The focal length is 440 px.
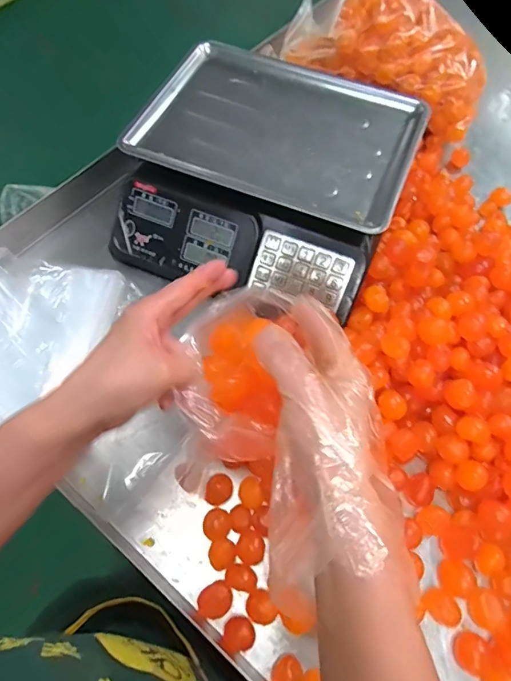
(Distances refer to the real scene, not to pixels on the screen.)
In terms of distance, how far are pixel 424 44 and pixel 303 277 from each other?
41.5 cm

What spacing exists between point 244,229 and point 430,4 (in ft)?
1.538

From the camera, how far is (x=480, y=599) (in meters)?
0.429

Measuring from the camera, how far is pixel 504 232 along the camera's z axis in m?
0.600

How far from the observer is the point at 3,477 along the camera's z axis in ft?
0.884

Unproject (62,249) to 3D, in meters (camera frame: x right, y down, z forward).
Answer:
(-0.272, -0.128, 0.627)

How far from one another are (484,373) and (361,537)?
31.5 cm

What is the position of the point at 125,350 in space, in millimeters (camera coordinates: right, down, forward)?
(-84, 6, 286)

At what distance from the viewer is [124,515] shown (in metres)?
0.470

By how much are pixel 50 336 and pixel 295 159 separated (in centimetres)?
36.1

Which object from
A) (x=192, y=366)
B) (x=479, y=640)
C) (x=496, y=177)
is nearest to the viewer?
(x=192, y=366)

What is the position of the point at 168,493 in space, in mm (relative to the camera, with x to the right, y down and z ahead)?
(-94, 166, 482)

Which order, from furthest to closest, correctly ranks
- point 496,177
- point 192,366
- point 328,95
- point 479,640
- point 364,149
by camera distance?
1. point 496,177
2. point 328,95
3. point 364,149
4. point 479,640
5. point 192,366

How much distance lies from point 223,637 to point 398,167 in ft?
1.756

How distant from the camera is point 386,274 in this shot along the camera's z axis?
57.5cm

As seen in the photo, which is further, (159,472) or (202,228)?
(202,228)

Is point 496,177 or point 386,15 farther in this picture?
point 496,177

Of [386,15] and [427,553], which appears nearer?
[427,553]

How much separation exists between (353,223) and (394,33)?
354mm

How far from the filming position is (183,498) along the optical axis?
0.482 metres

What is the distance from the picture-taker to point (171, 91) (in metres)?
0.573

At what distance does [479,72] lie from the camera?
2.242ft

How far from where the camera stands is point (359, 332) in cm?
52.2
